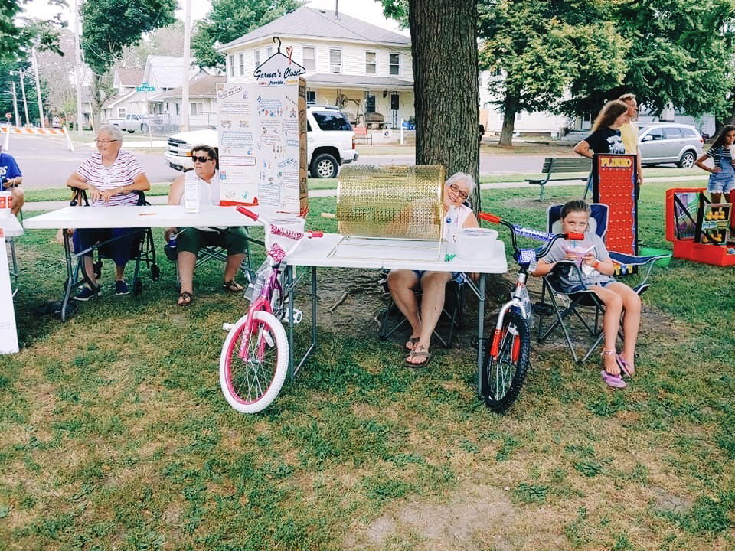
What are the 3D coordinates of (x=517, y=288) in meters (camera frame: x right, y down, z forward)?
(0.78, 0.07, 3.45)

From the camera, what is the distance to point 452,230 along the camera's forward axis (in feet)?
12.5

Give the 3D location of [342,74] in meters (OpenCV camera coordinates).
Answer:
(-1.38, -11.15, 36.50)

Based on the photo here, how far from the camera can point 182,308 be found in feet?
16.6

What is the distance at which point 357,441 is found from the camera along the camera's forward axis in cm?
311

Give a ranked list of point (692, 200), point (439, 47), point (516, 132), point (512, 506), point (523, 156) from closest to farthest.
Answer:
1. point (512, 506)
2. point (439, 47)
3. point (692, 200)
4. point (523, 156)
5. point (516, 132)

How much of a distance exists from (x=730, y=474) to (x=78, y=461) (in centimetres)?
284

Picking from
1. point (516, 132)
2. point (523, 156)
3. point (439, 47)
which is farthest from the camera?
point (516, 132)

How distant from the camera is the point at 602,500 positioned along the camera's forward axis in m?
2.67

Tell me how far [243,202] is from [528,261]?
2.47m

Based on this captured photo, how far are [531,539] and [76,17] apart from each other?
41.3 meters

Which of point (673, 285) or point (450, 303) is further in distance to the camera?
point (673, 285)

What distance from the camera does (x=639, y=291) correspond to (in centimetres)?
403

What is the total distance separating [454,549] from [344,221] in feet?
6.47

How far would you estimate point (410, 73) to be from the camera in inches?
1549

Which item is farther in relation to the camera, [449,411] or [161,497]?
[449,411]

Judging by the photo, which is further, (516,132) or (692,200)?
(516,132)

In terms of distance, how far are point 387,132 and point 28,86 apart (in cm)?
6000

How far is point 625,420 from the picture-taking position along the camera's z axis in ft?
11.0

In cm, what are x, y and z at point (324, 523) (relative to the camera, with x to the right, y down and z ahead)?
(-16, 95, 251)

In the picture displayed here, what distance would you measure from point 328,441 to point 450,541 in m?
0.87

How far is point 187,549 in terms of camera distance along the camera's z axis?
7.75ft

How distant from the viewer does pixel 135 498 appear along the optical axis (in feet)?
8.67
